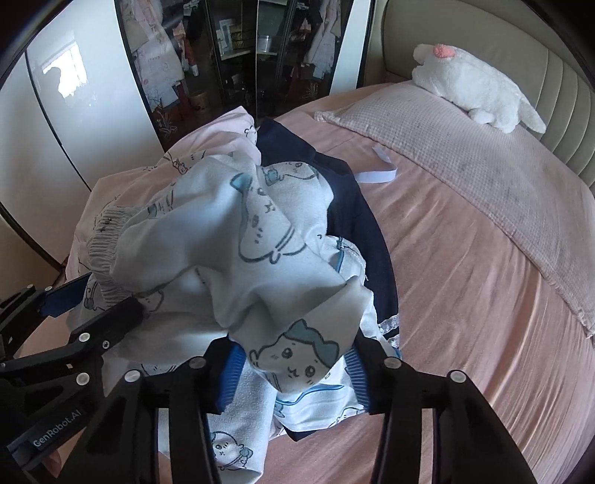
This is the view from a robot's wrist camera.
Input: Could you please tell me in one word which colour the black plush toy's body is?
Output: White
Input: Camera distance of the pillow @ <483, 179> in metres? Number only.
Output: 0.239
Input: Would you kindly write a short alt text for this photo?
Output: Gripper jaws close around a pile of cartoon-print clothing on a bed.
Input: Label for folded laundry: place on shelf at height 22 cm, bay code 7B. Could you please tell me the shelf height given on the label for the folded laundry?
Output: The label gives a shelf height of 22 cm.
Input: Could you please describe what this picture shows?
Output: Black gripper fingers with blue pads are at a heap of light printed fabric and a navy item on a pink-covered bed, with a pillow, a plush toy and a glass-fronted cabinet beyond.
Input: Distance of the point @ <223, 231> relative to the pillow @ <483, 179> in metres? Number only.
Output: 0.354
Input: Is the gap between the camera and point <468, 288> smaller than 0.098 metres? (Y/N)
Output: N
